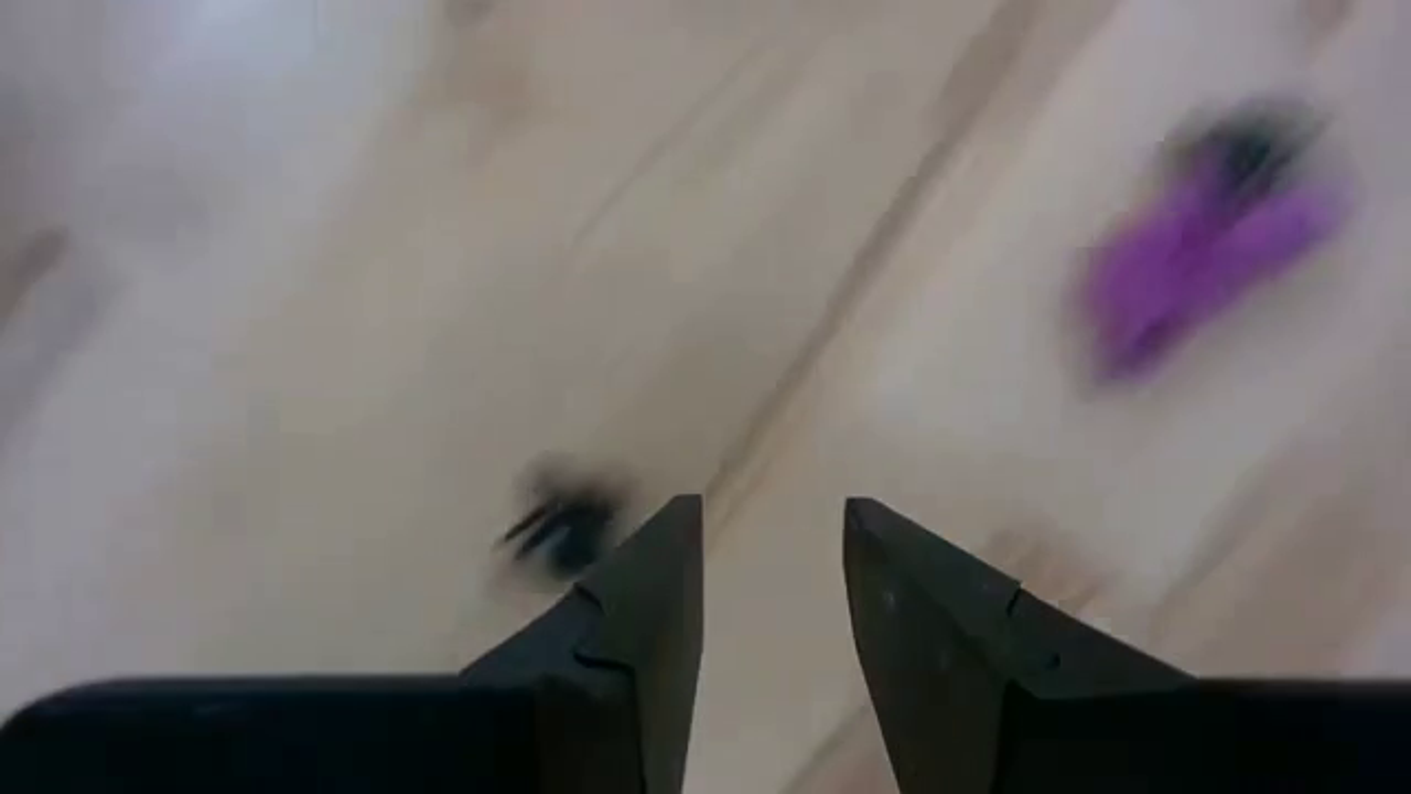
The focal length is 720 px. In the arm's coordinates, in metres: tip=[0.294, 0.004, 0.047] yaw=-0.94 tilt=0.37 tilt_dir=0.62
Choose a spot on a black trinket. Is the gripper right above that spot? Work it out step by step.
Black trinket: at (556, 526)
Spot straight below the gripper: (756, 492)
Error right in the image ≈ -0.046 m
Error up in the image ≈ -0.007 m
Image right, in the arm's axes = (cos(yaw), sin(yaw)) = (cos(-0.94), sin(-0.94)) = (0.590, -0.808)
Image up, in the arm's axes = (-sin(yaw), cos(yaw)) = (0.808, 0.590)
Move = error right × image right + error up × image up = -0.046 × (0.590, -0.808) + (-0.007) × (0.808, 0.590) = (-0.033, 0.033) m
Target = tip + move = (0.294, 0.004) + (-0.033, 0.033) = (0.261, 0.037) m
Length of the move = √((-0.033)² + 0.033²) = 0.047 m
Lined up (within 0.02 m)? 0.047 ≥ 0.02, so no
